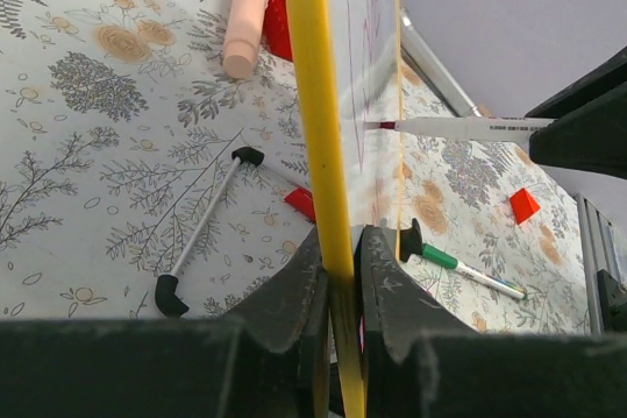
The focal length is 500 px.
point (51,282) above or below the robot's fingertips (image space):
Below.
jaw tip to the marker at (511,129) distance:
0.09 m.
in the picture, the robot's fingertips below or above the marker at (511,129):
Below.
